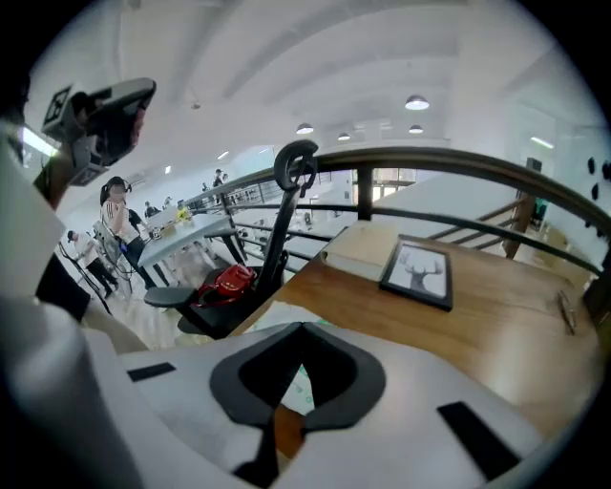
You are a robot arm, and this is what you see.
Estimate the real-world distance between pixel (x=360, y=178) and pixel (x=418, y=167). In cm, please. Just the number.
21.2

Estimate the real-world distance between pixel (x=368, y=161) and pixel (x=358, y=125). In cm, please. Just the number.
644.9

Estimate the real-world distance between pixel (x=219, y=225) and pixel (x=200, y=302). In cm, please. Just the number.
64.1

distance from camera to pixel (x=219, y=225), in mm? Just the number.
1082

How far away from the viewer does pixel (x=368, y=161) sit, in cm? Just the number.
44.7

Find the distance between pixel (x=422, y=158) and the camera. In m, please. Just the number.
0.333

